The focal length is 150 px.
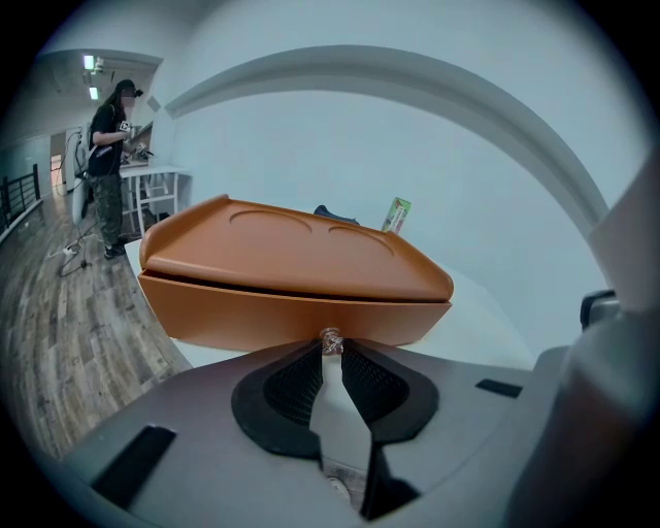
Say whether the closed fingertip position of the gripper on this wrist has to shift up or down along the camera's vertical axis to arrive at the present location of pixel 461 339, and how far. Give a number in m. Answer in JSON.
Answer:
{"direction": "down", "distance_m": 0.067}

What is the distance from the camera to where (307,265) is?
0.357 ft

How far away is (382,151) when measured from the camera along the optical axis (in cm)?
56.6

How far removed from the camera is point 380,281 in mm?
116

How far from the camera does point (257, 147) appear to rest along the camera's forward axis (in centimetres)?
75.5

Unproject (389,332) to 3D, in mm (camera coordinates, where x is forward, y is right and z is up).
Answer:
(126, 51, -61)

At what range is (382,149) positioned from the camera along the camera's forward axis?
56.2 centimetres

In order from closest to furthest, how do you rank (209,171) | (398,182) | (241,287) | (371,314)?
(241,287) → (371,314) → (398,182) → (209,171)

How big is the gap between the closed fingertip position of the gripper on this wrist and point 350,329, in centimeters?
0.8

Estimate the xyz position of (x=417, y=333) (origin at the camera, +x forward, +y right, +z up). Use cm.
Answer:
(13.9, 8.8, -7.2)

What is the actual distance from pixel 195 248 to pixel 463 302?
477 mm

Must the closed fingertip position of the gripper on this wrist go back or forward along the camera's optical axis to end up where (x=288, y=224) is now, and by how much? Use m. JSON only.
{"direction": "forward", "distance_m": 0.035}

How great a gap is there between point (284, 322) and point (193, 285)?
2.47 inches

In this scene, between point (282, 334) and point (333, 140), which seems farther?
point (333, 140)

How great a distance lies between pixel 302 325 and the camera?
104mm

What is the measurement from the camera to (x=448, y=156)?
18.68 inches

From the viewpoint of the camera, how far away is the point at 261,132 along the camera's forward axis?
0.71 m

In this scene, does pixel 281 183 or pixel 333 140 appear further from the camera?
pixel 281 183

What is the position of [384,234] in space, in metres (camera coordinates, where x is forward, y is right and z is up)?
(0.207, 0.073, 0.040)

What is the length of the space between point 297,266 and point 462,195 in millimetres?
761

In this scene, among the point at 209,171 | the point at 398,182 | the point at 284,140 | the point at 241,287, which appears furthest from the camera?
the point at 209,171

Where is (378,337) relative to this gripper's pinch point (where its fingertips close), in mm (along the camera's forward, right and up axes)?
(16, 34, -12)

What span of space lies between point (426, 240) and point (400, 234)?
0.400 feet

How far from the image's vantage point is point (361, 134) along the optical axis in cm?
56.6

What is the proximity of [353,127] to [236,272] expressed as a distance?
31.38 inches

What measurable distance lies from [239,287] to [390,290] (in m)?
0.10

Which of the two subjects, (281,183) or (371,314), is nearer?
(371,314)
